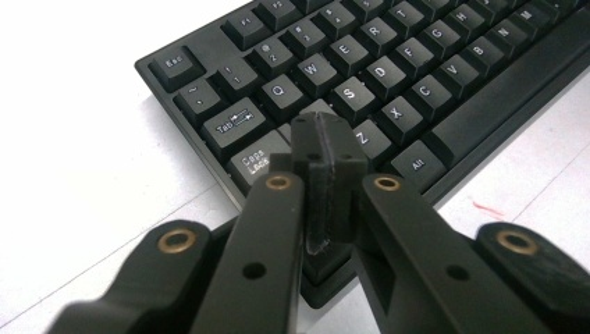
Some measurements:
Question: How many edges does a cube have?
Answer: 12 edges

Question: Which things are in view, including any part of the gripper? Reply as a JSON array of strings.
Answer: ["black keyboard", "black gripper", "white surface"]

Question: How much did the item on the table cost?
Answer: The photo can't show what it cost, so I can't tell.

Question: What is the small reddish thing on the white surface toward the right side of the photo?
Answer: It looks like a thin red mark or streak on the surface.

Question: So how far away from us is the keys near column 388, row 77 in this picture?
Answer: About 0.131 m.

